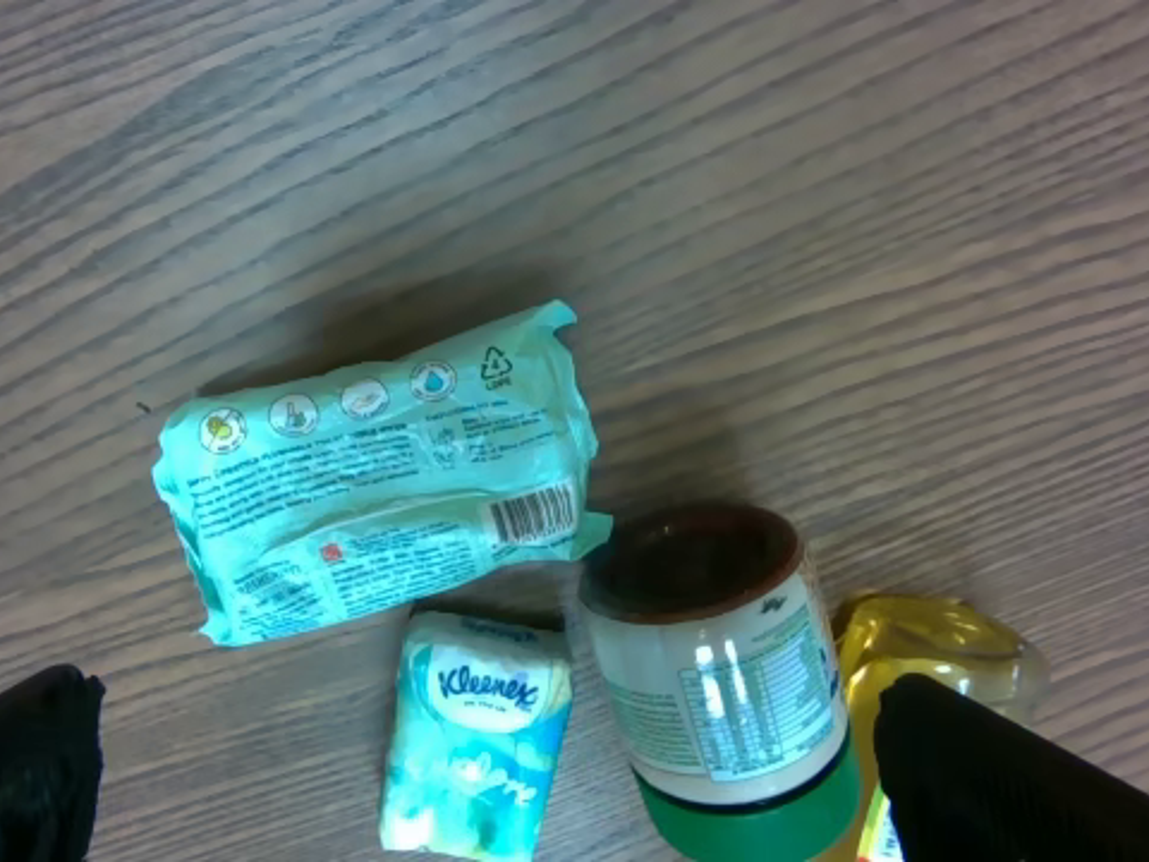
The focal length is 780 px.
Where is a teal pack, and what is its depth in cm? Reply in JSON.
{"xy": [377, 501], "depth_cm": 21.8}
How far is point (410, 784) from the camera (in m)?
0.242
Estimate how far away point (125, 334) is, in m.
0.224
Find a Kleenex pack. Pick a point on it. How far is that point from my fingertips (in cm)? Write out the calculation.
Where the fingertips would meet: at (506, 712), depth ≈ 9.5 cm
Kleenex pack: at (479, 729), depth ≈ 23.4 cm
Forward = object depth - fingertip depth = 23.4 - 9.5 = 13.9 cm
Right of the fingertips ≈ -0.8 cm
Down from the fingertips ≈ 5.6 cm
Straight-line distance = √(forward² + right² + down²) = √(13.9² + (-0.8)² + 5.6²) = 15.0 cm
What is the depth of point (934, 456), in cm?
25.6
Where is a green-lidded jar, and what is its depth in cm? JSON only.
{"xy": [712, 683], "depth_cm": 19.5}
